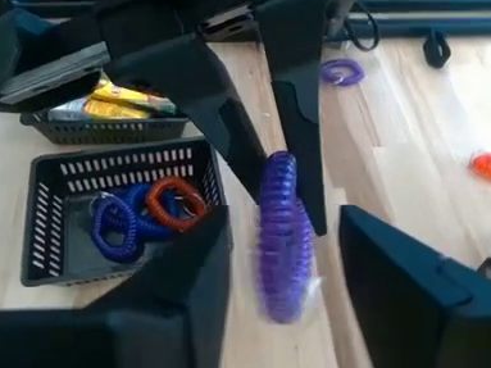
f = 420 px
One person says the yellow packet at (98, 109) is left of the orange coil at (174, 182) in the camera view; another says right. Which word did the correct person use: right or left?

left

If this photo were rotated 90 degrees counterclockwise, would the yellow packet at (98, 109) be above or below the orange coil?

below

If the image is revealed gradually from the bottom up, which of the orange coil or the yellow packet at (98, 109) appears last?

the yellow packet

